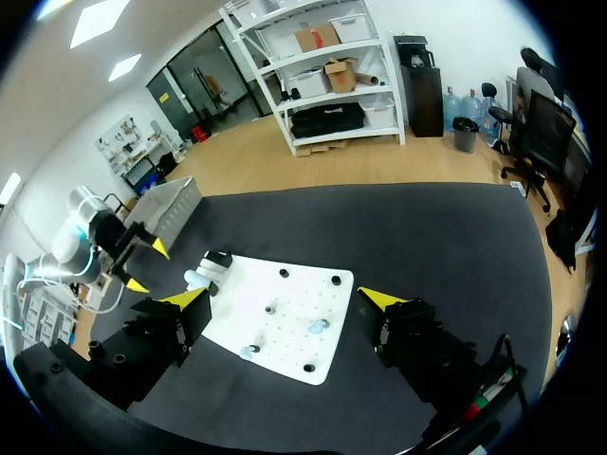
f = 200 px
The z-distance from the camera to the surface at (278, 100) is 273 centimetres.
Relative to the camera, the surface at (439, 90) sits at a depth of 107 centimetres.
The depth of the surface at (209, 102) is 335 centimetres.
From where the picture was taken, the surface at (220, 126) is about 376 centimetres away.
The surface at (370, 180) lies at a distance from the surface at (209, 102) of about 365 centimetres.
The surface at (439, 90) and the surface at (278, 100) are 234 centimetres apart.
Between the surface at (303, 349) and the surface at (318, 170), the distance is 165 centimetres.
